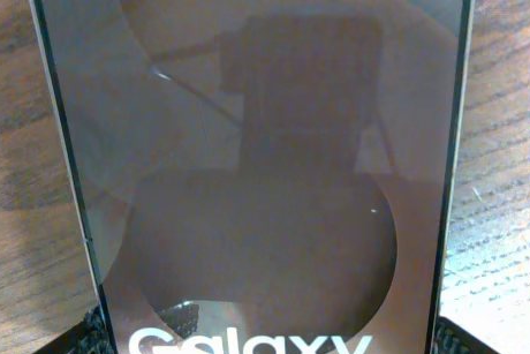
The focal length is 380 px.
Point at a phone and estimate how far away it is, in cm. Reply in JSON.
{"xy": [260, 114], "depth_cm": 7.5}
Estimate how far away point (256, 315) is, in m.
0.088
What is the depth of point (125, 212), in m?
0.083
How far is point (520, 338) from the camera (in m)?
0.094
